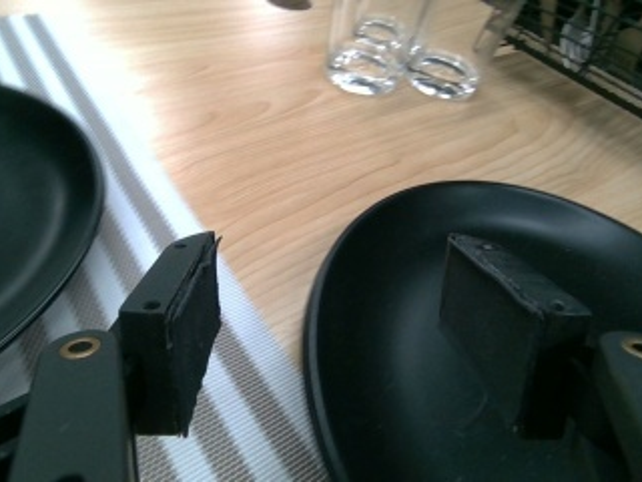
| pixel column 354, row 237 range from camera | 19.2 centimeters |
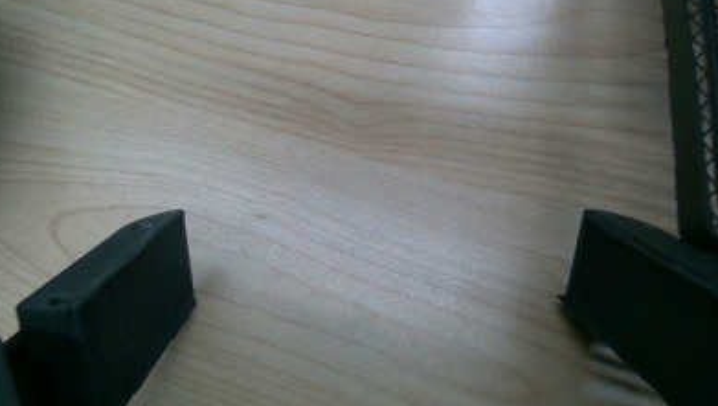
| pixel column 610, row 223 range from camera | 7.5 centimeters |
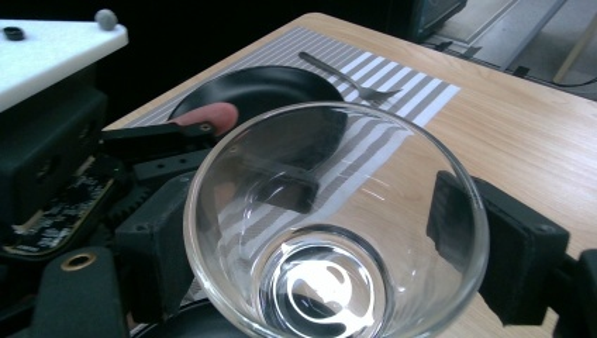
| pixel column 554, row 134 range from camera | 32.6 centimeters |
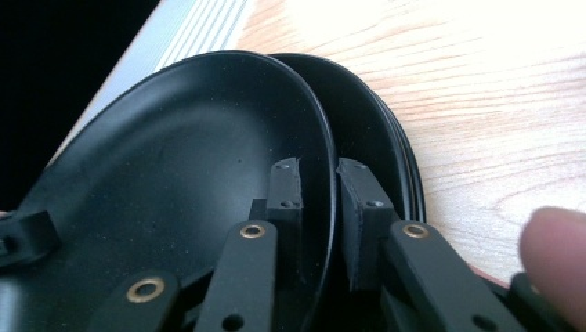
| pixel column 141, row 151 range from camera | 20.4 centimeters |
